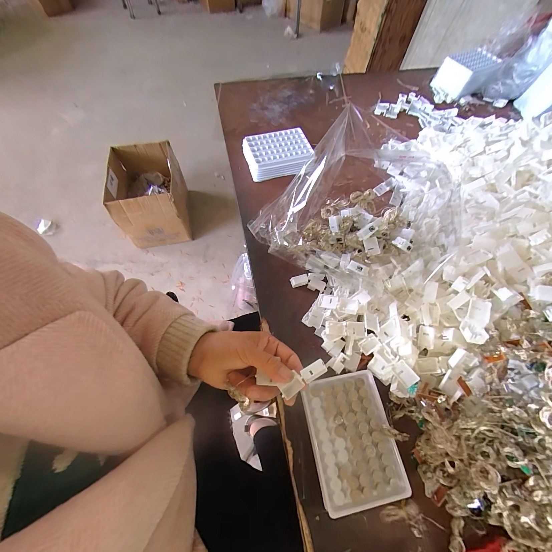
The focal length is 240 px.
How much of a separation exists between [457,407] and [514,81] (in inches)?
33.09

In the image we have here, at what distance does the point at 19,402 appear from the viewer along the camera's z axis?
0.15 metres

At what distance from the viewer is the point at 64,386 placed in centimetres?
17.6

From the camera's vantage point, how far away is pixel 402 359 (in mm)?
296

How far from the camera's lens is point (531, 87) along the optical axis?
60.7 cm

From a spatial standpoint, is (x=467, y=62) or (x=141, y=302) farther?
(x=467, y=62)

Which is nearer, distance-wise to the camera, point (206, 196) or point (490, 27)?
point (490, 27)

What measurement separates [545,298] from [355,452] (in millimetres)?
266

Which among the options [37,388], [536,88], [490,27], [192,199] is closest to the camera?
[37,388]

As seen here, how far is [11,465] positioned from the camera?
16.3cm

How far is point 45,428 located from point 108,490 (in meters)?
0.06

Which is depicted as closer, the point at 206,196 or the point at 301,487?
the point at 301,487

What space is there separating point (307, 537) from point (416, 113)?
0.84 metres

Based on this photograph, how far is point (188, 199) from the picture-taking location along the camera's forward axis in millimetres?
1370

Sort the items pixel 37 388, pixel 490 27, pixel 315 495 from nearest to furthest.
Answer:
pixel 37 388
pixel 315 495
pixel 490 27

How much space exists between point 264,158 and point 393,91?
53.3 cm

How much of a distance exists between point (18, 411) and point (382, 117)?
0.78 m

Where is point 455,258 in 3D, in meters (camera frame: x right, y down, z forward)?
(0.243, -0.024, 0.325)

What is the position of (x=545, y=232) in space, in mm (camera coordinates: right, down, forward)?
(303, -49, 270)

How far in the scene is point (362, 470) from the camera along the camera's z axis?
27.0 centimetres

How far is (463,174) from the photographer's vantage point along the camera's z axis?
40.4 centimetres

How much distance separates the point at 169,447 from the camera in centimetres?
22.7

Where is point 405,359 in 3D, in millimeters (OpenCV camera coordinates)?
(159, 103, 296)
